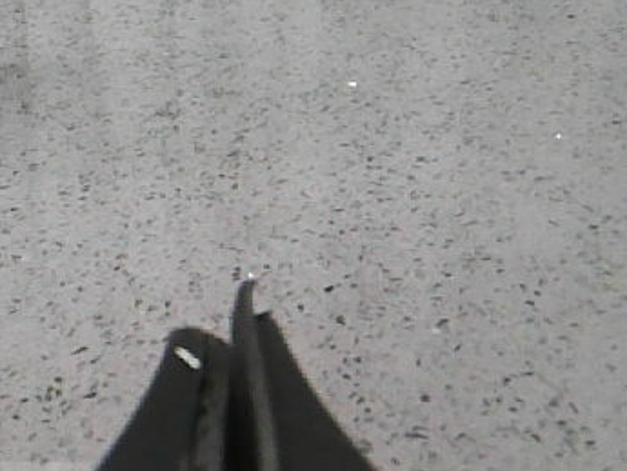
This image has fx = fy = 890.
(1) Less than 50 cm from the camera: is that where pixel (x=509, y=220) is?
Solution: yes
(2) Could you estimate how much farther pixel (x=159, y=213) is from the camera than pixel (x=228, y=346)? No need to be exact.
Solution: 14 cm
(3) Farther one, pixel (x=584, y=42) or pixel (x=413, y=219)?
Solution: pixel (x=584, y=42)
(4) How far is pixel (x=362, y=295) from where the picture was taken? No need to be exact.
Solution: 22 cm
(5) Determine the distance from pixel (x=228, y=346) to pixel (x=413, y=219). No need to be exact.
Solution: 15 cm
(6) Can you estimate how far pixel (x=362, y=295) is from pixel (x=195, y=130)? No need to be exact.
Solution: 9 cm
(7) Find the distance between pixel (x=195, y=130) and the camera. No need to be exact.
Solution: 29 cm
